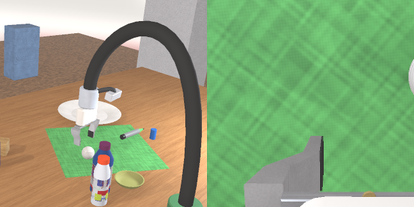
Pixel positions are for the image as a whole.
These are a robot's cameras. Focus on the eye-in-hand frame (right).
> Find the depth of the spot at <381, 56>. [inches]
7.2 in
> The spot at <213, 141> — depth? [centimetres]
20.6 cm
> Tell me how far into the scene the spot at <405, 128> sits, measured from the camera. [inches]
7.7 in
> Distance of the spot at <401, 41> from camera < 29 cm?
Yes
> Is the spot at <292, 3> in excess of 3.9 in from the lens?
Yes
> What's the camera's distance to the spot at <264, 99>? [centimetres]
19.6 cm
